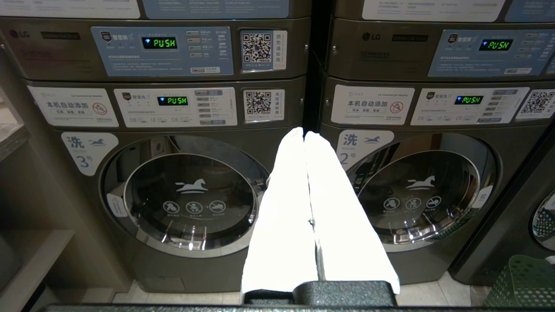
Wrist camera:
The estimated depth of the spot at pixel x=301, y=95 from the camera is 28.2 in.
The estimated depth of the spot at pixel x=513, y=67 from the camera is 26.0 in.
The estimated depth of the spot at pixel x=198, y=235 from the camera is 40.7 in.
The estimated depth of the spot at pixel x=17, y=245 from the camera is 37.1 in.
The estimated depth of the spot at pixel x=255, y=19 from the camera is 22.9 in.
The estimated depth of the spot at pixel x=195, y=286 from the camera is 48.6 in.
